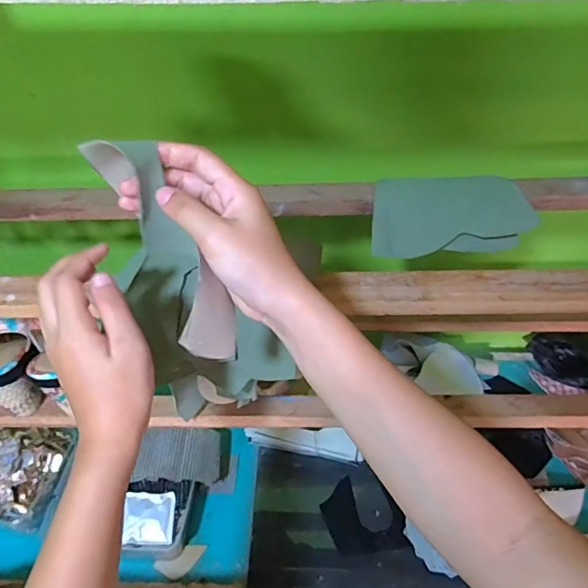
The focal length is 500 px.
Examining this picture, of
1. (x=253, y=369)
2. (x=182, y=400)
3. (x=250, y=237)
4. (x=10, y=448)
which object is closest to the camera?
(x=250, y=237)

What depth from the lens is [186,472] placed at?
0.730 metres

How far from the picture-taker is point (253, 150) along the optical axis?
73.7 cm

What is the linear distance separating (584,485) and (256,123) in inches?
29.28

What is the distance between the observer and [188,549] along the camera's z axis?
2.345 feet

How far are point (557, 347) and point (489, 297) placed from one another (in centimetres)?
58.3

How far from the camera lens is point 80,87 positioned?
67.9 centimetres

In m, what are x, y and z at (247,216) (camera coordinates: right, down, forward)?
(-0.027, -0.046, 0.295)

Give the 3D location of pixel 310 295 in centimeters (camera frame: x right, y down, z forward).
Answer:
(1.0, 0.1, 30.4)

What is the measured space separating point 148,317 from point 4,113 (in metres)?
0.482

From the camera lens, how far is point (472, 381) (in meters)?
0.867

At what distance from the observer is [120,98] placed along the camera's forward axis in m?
0.691

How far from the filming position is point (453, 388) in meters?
0.824

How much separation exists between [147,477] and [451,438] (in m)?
0.548

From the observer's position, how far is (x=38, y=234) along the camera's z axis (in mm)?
825

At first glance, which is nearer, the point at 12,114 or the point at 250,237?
the point at 250,237

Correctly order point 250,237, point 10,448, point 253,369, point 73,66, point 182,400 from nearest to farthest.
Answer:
point 250,237, point 253,369, point 182,400, point 73,66, point 10,448

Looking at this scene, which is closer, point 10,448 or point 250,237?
point 250,237

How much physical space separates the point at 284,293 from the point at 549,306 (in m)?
0.283

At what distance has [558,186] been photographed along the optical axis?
565 mm

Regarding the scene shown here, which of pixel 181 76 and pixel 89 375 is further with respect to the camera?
pixel 181 76

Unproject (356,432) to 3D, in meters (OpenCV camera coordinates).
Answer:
(0.040, 0.088, 0.319)

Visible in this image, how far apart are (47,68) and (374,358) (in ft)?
2.020
